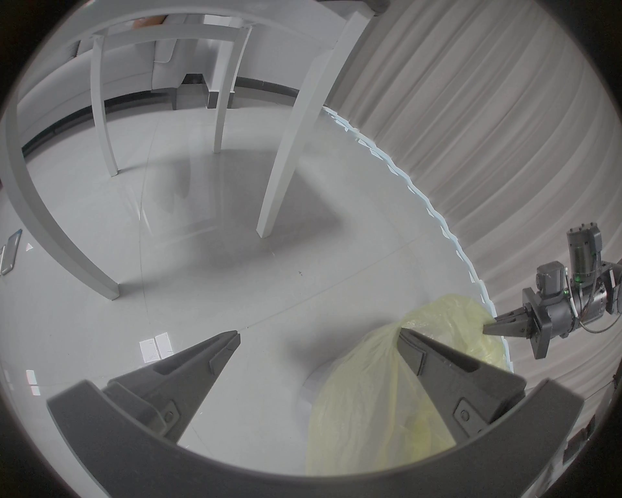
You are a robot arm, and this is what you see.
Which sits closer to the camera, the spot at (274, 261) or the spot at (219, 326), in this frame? The spot at (219, 326) is the nearer one.
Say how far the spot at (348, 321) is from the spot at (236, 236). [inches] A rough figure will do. Best guess: 12 inches.
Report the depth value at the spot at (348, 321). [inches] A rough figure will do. The spot at (348, 321) sits about 14 inches away.
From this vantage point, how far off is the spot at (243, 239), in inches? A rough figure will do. I'd say 14 inches.
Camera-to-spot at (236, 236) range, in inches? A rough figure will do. The spot at (236, 236) sits about 14 inches away.
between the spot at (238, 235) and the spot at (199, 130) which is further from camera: That's the spot at (199, 130).
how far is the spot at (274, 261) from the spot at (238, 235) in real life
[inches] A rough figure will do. Approximately 4 inches.
